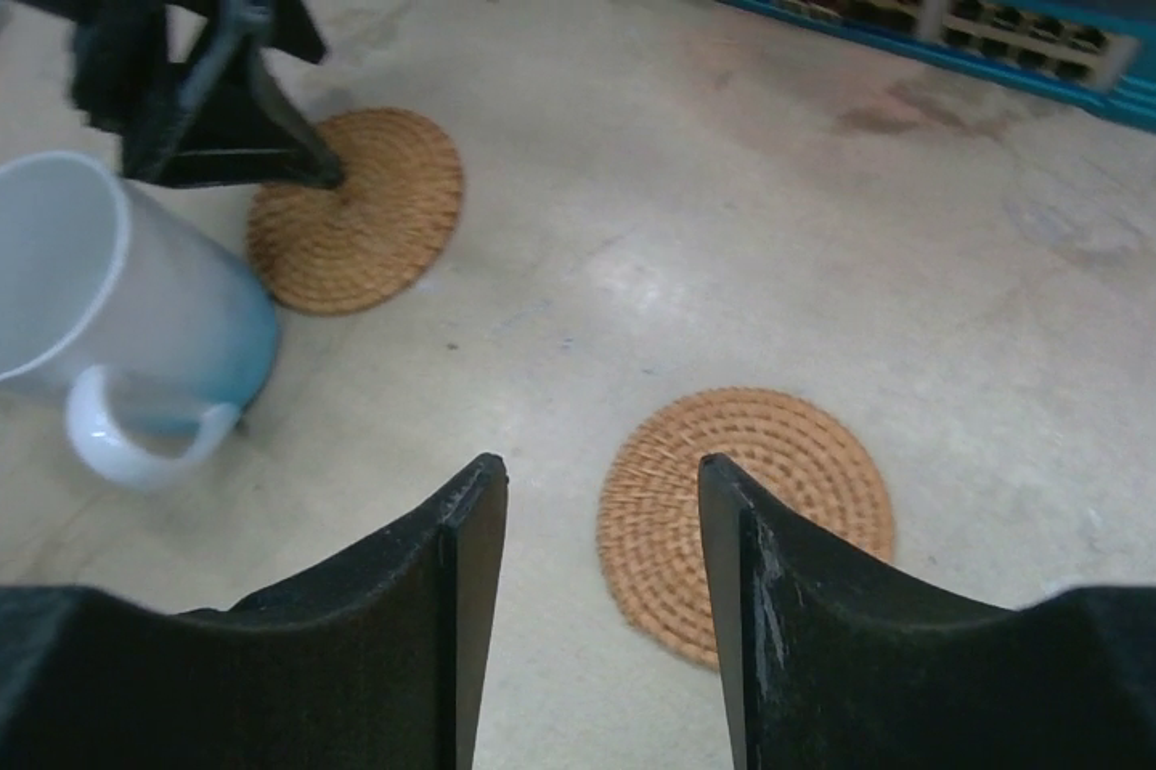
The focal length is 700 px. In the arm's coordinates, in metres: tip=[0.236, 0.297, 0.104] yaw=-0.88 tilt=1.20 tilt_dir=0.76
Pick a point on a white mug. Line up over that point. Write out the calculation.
White mug: pixel (129, 281)
Spot straight below the gripper: (657, 525)
Offset right in the image ≈ -0.162 m
Offset up in the image ≈ 0.073 m
Image right, in the arm's axes = (cos(yaw), sin(yaw)) = (cos(-0.88), sin(-0.88)) = (0.637, -0.771)
Image up, in the arm's axes = (-sin(yaw), cos(yaw)) = (0.771, 0.637)
Move = offset right × image right + offset up × image up = -0.162 × (0.637, -0.771) + 0.073 × (0.771, 0.637) = (-0.047, 0.171) m
Target = tip + move = (0.236, 0.297) + (-0.047, 0.171) = (0.189, 0.468) m
Distance to move = √((-0.047)² + 0.171²) = 0.177 m
Already lined up (within 0.02 m)? 0.177 ≥ 0.02, so no
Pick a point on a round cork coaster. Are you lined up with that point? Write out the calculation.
Round cork coaster: pixel (347, 241)
Spot straight below the gripper: (657, 525)
Offset right in the image ≈ -0.136 m
Offset up in the image ≈ 0.129 m
Image right, in the arm's axes = (cos(yaw), sin(yaw)) = (cos(-0.88), sin(-0.88)) = (0.637, -0.771)
Image up, in the arm's axes = (-sin(yaw), cos(yaw)) = (0.771, 0.637)
Move = offset right × image right + offset up × image up = -0.136 × (0.637, -0.771) + 0.129 × (0.771, 0.637) = (0.013, 0.187) m
Target = tip + move = (0.236, 0.297) + (0.013, 0.187) = (0.249, 0.484) m
Distance to move = √(0.013² + 0.187²) = 0.187 m
Lined up (within 0.02 m)? 0.187 ≥ 0.02, so no
